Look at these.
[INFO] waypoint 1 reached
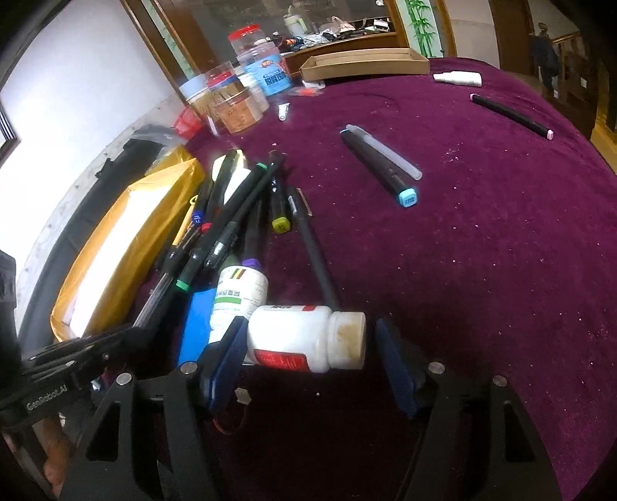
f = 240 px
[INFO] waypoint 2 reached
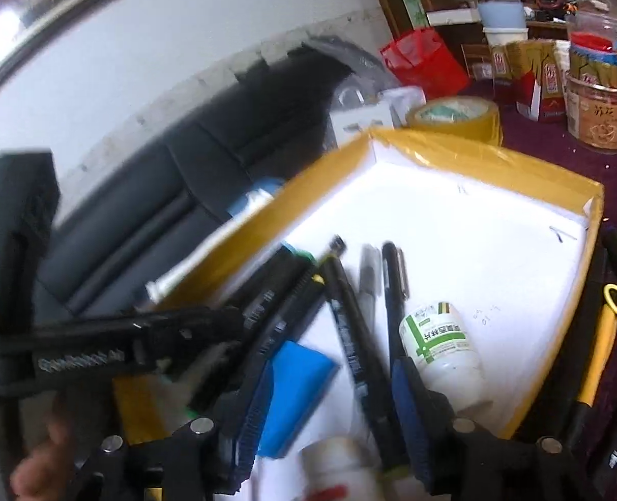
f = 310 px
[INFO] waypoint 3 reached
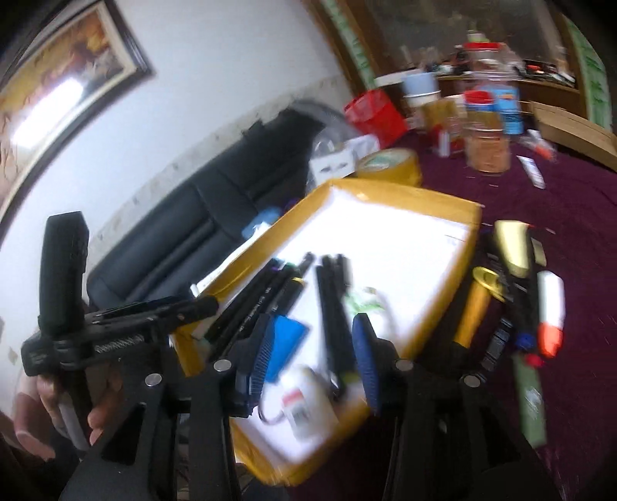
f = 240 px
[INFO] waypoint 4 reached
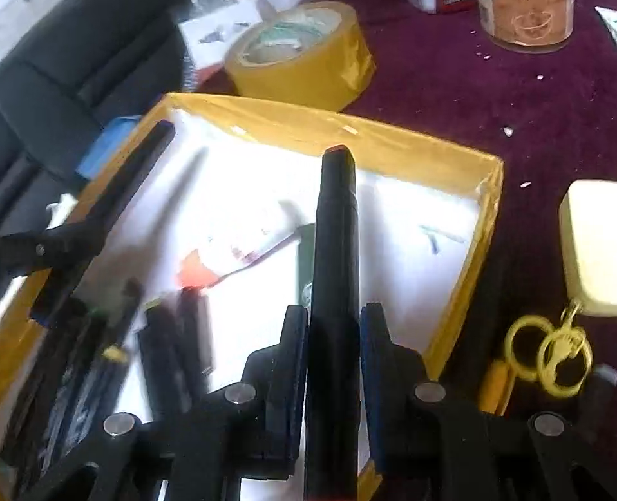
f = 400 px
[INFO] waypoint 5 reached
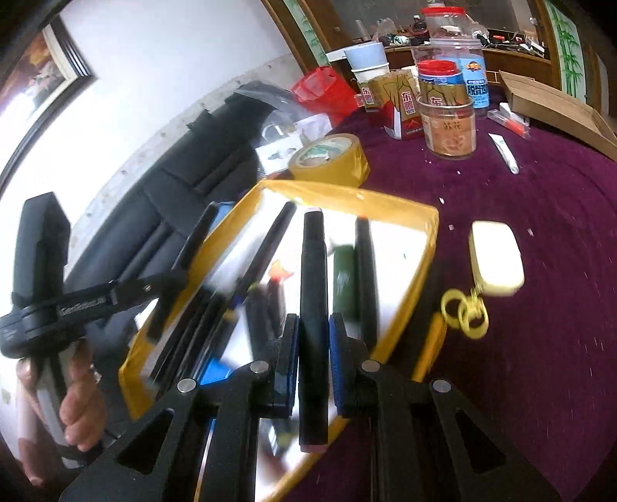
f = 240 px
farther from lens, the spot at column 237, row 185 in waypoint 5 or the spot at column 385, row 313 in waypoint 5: the spot at column 237, row 185 in waypoint 5
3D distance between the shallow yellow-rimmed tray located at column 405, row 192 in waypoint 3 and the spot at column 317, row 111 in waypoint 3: 1172 millimetres
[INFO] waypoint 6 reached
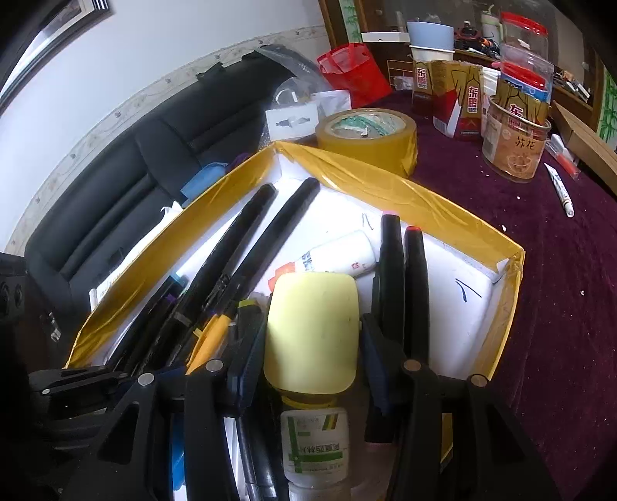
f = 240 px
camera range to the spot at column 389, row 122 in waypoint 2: 796 millimetres
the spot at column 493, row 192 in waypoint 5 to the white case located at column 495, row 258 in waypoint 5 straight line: 118 millimetres
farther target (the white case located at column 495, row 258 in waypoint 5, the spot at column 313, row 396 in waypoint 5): the white case located at column 495, row 258 in waypoint 5
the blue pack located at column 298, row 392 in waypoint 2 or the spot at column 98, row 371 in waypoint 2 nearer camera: the spot at column 98, row 371 in waypoint 2
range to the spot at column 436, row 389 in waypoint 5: 62 millimetres
